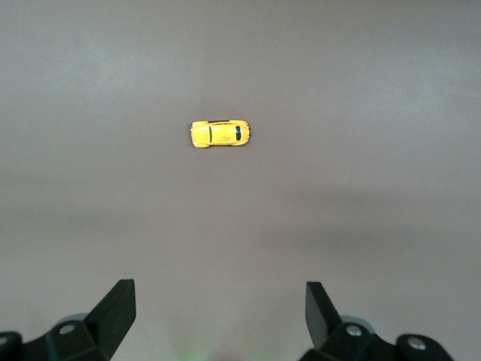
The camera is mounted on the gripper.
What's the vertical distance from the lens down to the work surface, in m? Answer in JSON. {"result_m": 0.562}
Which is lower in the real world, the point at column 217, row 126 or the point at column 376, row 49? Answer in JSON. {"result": "point at column 376, row 49"}
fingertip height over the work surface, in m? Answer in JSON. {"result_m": 0.413}
